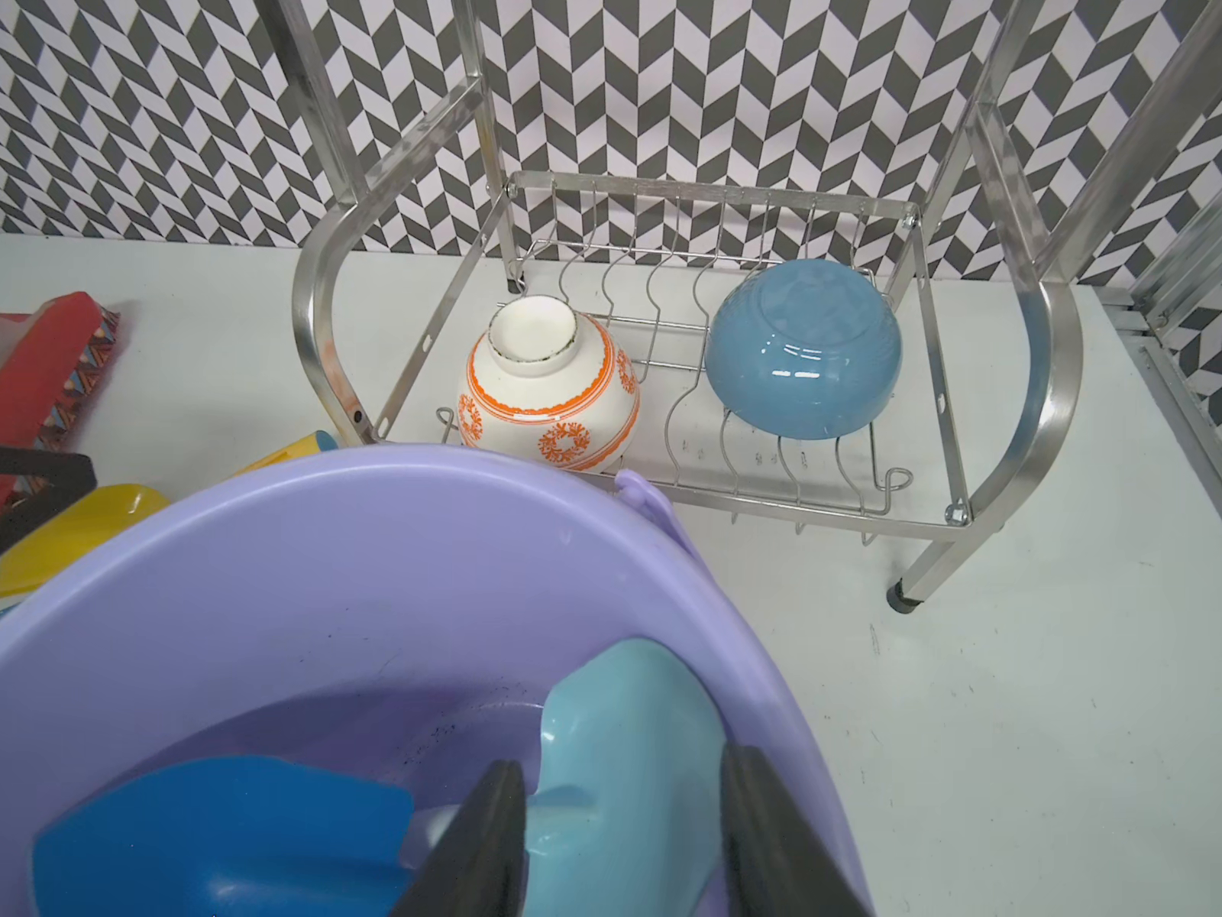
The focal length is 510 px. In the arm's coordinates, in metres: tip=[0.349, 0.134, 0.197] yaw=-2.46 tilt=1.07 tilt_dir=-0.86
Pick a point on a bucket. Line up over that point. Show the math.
Bucket: pixel (348, 616)
Spot straight below the gripper: (608, 828)
Offset right in the image ≈ -0.085 m
Offset up in the image ≈ 0.049 m
Image right, in the arm's axes = (cos(yaw), sin(yaw)) = (cos(-2.46), sin(-2.46)) = (-0.777, -0.630)
Image up, in the arm's axes = (-sin(yaw), cos(yaw)) = (0.630, -0.777)
Move = offset right × image right + offset up × image up = -0.085 × (-0.777, -0.630) + 0.049 × (0.630, -0.777) = (0.097, 0.015) m
Target = tip + move = (0.349, 0.134) + (0.097, 0.015) = (0.446, 0.149) m
Distance to move = √(0.097² + 0.015²) = 0.098 m
Lined up before the move (within 0.02 m)? 0.098 ≥ 0.02, so no
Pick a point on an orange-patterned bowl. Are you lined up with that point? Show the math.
Orange-patterned bowl: pixel (547, 393)
Spot straight below the gripper: (608, 828)
Offset right in the image ≈ -0.028 m
Offset up in the image ≈ 0.171 m
Image right, in the arm's axes = (cos(yaw), sin(yaw)) = (cos(-2.46), sin(-2.46)) = (-0.777, -0.630)
Image up, in the arm's axes = (-sin(yaw), cos(yaw)) = (0.630, -0.777)
Move = offset right × image right + offset up × image up = -0.028 × (-0.777, -0.630) + 0.171 × (0.630, -0.777) = (0.129, -0.115) m
Target = tip + move = (0.349, 0.134) + (0.129, -0.115) = (0.478, 0.019) m
Distance to move = √(0.129² + (-0.115)²) = 0.173 m
Lined up (within 0.02 m)? 0.173 ≥ 0.02, so no
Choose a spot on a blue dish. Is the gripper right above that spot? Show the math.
Blue dish: pixel (806, 335)
Spot straight below the gripper: (608, 828)
Offset right in the image ≈ 0.109 m
Offset up in the image ≈ 0.205 m
Image right, in the arm's axes = (cos(yaw), sin(yaw)) = (cos(-2.46), sin(-2.46)) = (-0.777, -0.630)
Image up, in the arm's axes = (-sin(yaw), cos(yaw)) = (0.630, -0.777)
Move = offset right × image right + offset up × image up = 0.109 × (-0.777, -0.630) + 0.205 × (0.630, -0.777) = (0.044, -0.228) m
Target = tip + move = (0.349, 0.134) + (0.044, -0.228) = (0.393, -0.094) m
Distance to move = √(0.044² + (-0.228)²) = 0.232 m
Lined up (within 0.02 m)? 0.232 ≥ 0.02, so no
